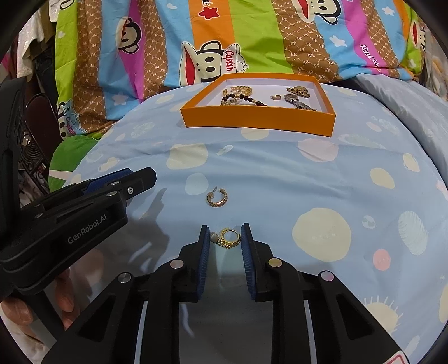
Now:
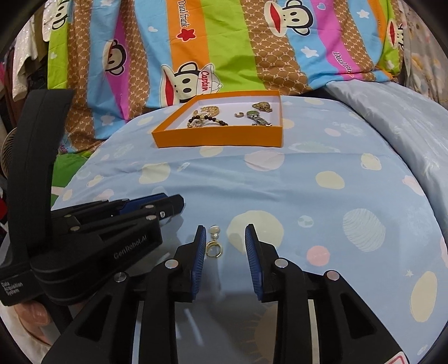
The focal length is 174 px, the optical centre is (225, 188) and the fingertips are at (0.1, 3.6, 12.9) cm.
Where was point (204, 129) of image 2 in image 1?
[244, 108]
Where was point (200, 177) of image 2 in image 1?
[250, 163]
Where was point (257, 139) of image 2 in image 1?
[306, 125]
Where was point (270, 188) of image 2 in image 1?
[333, 183]
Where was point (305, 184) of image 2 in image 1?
[363, 181]
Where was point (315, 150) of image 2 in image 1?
[364, 144]
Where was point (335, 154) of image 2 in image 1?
[381, 151]
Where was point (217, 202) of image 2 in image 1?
[277, 196]
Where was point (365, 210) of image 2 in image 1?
[413, 213]
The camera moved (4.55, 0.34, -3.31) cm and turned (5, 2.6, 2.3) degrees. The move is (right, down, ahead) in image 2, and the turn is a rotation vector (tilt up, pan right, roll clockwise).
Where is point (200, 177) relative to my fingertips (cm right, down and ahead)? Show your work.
In image 1: (250, 163)
Lens distortion: small
Corrected for the turn = (250, 163) rotated by (-5, -2.6, -2.3) degrees = (241, 178)
Shift in x = 241 - 200 = 41 px
Pixels from centre = 241 - 225 = 16 px
Depth = (focal length · move right - pixels from centre · move ahead) / shift = (174 · 4.55 - 16 · (-3.31)) / 41 = (791.7 - (-52.96)) / 41 = 844.66 / 41 = 20.6 cm
Right of the camera = (x - centre x) · depth / focal length = (200 - 225) · 20.6 / 174 = -3.0 cm
Down from the camera = (y - centre y) · depth / focal length = (177 - 188) · 20.6 / 174 = -1.3 cm
Offset = (right, down, depth) - fingertips = (-3.0, -1.3, 20.6) - (0.1, 3.6, 12.9) = (-3.1, -4.9, 7.7) cm
If I closed now, would that point be between the fingertips? no
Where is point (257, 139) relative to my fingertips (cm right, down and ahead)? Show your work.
In image 1: (306, 125)
Lens distortion: too large to triangulate
Depth ≈ 22.7 cm
Right of the camera ≈ 4.4 cm
Down from the camera ≈ -6.6 cm
Offset = (right, down, depth) - fingertips = (4.4, -6.6, 22.7) - (0.1, 3.6, 12.9) = (4.3, -10.2, 9.8) cm
If I closed now, would that point be between the fingertips? no
